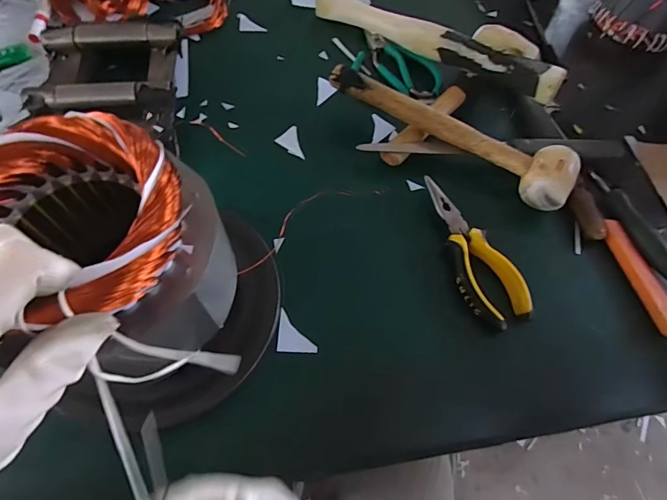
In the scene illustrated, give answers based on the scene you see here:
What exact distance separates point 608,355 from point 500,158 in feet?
0.668

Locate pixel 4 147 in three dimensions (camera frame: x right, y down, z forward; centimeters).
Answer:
(-18.6, -5.8, 23.0)

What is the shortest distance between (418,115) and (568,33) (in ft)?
1.282

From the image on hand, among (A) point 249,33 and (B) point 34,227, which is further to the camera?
(A) point 249,33

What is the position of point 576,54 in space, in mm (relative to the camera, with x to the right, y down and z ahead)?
(375, -301, 628)

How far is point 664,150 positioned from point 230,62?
1.885ft

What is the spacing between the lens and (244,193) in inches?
16.09

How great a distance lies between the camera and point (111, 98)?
1.331ft

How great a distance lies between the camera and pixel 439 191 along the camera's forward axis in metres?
0.395

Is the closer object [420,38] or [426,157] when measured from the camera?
[426,157]

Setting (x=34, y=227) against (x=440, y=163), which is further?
(x=440, y=163)

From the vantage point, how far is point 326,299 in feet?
1.316

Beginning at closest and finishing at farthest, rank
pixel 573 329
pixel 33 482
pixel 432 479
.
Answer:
pixel 33 482, pixel 573 329, pixel 432 479

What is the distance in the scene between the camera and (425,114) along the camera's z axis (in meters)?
0.418

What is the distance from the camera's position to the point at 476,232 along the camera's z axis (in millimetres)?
369

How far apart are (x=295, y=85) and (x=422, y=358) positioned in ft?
1.145

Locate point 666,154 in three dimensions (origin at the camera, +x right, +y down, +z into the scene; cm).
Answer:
(43.6, -12.5, 53.3)

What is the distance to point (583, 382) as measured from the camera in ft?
1.121

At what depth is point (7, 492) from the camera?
281 mm

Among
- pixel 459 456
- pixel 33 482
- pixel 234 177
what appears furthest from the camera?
pixel 459 456

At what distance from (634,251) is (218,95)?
46.8cm

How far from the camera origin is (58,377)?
0.607 feet

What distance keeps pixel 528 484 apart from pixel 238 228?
1.032 m
